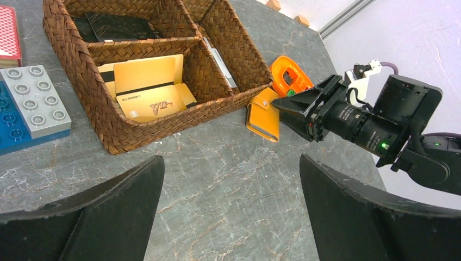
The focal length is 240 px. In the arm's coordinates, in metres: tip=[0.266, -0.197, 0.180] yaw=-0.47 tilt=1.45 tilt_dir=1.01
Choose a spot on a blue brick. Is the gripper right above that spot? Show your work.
Blue brick: at (16, 141)
Going straight down, the gripper lands at: (146, 209)
Gap right in the image ≈ -0.130 m
Gap up in the image ≈ 0.040 m
Image right, in the arm's axes = (cos(yaw), sin(yaw)) = (cos(-0.47), sin(-0.47)) = (0.892, -0.453)
Image up, in the arm's axes = (-sin(yaw), cos(yaw)) = (0.453, 0.892)
Move = gap right × image right + gap up × image up = -0.130 × (0.892, -0.453) + 0.040 × (0.453, 0.892) = (-0.098, 0.095) m
New position = tip + move = (0.266, -0.197) + (-0.098, 0.095) = (0.168, -0.102) m
Length of the move = √((-0.098)² + 0.095²) = 0.136 m
Lined up (within 0.02 m)? 0.136 ≥ 0.02, so no
